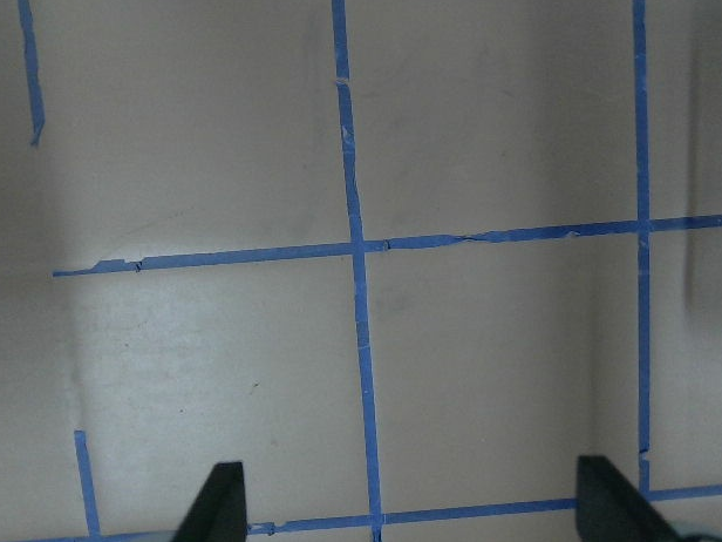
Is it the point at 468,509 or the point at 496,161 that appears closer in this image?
the point at 496,161

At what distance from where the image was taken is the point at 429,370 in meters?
0.460

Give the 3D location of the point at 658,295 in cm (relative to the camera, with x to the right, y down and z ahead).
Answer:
(25.1, 2.0, 45.3)

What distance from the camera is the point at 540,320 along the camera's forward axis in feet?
1.493

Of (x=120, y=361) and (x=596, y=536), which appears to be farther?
(x=120, y=361)

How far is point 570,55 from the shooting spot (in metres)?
0.428

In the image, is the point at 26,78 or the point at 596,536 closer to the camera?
the point at 596,536

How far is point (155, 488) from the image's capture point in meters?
0.473

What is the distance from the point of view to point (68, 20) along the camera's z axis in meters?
0.423

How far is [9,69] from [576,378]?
20.68 inches

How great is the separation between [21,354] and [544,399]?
0.444 meters

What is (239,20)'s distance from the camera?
1.389 feet

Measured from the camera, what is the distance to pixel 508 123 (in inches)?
17.10

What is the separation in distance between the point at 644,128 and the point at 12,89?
0.506 m

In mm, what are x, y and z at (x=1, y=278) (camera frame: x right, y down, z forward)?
(-295, 6, 449)

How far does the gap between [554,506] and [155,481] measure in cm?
35.1

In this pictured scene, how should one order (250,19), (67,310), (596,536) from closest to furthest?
(596,536) < (250,19) < (67,310)

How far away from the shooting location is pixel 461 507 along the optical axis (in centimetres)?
47.6

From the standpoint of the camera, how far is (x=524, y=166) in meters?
0.439

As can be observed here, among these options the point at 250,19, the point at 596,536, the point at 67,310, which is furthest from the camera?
the point at 67,310

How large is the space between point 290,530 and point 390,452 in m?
0.114

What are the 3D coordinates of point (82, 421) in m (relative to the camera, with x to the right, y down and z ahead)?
(-0.237, 0.128, 0.465)

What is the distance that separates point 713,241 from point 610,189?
100 millimetres
